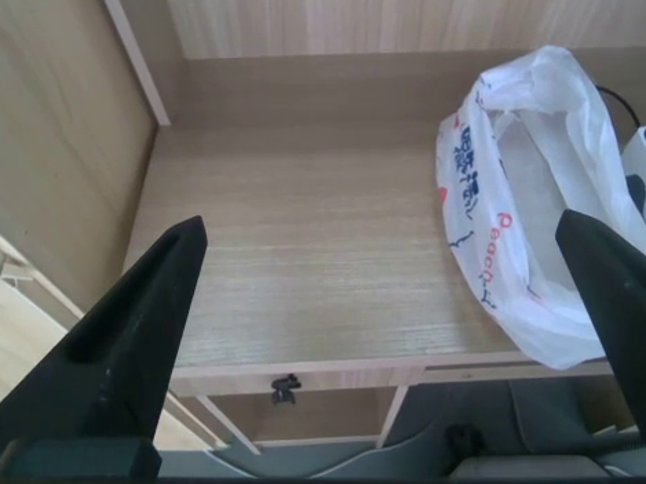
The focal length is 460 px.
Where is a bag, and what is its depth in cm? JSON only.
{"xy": [528, 164], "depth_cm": 55.9}
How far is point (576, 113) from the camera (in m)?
0.513
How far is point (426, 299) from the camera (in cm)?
46.3
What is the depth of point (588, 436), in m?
1.064
